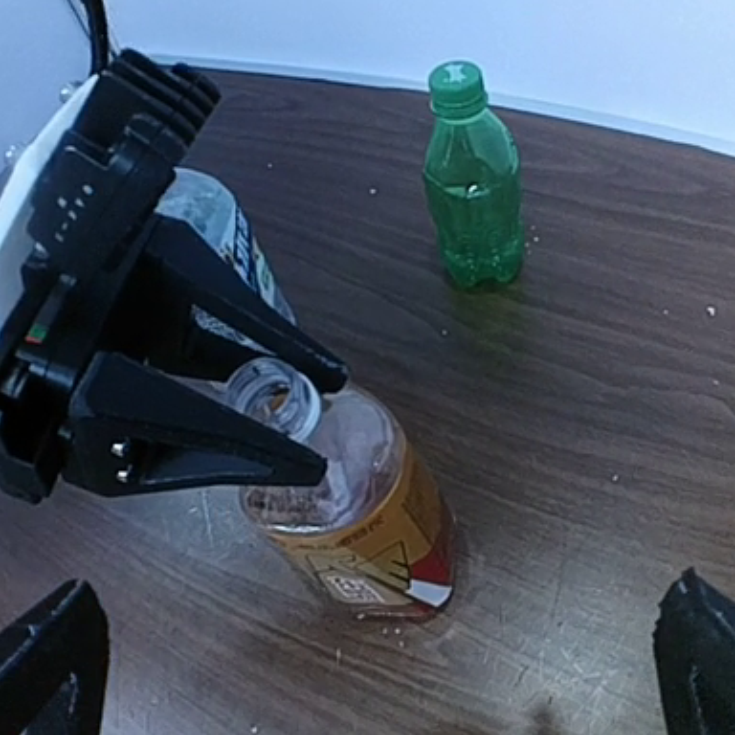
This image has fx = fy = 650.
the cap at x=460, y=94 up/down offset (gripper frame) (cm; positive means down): -4.5
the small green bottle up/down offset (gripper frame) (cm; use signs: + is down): -0.2
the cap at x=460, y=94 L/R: right
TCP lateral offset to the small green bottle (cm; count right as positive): 5.3
